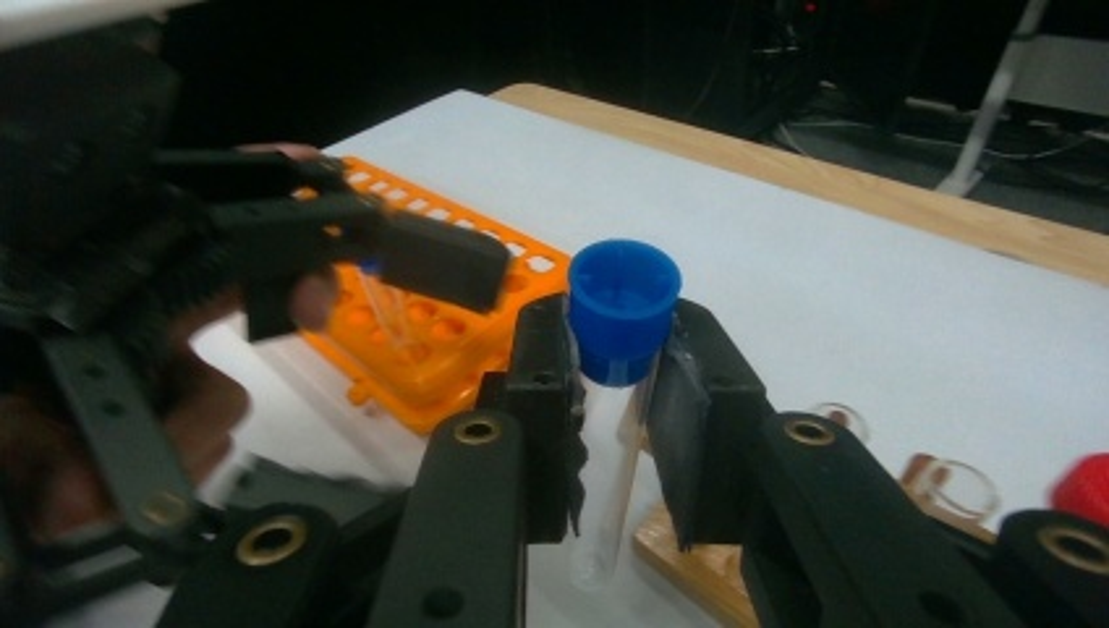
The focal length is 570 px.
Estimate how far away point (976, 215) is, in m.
0.431
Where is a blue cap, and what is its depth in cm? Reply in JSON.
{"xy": [605, 323], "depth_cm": 7.5}
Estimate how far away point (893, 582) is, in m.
0.043
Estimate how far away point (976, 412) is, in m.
0.276
